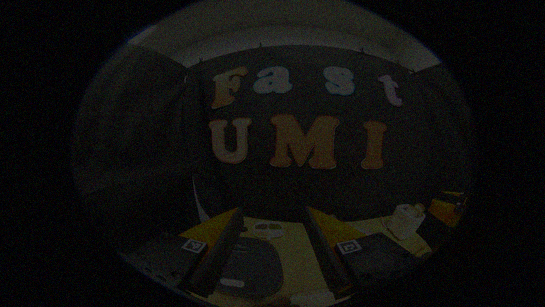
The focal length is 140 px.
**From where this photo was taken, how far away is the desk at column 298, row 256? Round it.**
It's 42 cm away.

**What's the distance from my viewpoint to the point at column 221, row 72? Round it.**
The camera is 78 cm from the point at column 221, row 72.

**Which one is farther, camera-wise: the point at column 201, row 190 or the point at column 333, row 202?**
I'd go with the point at column 201, row 190.

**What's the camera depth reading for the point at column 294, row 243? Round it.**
Its depth is about 52 cm.

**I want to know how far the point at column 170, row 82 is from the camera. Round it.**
About 67 cm from the camera.

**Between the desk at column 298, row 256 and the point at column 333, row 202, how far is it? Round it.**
Straight line: 41 cm.

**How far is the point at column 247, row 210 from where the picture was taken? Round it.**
It's 86 cm away.

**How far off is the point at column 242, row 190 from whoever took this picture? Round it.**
Around 83 cm.

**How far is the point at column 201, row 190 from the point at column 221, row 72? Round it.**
Best guess: 105 cm.

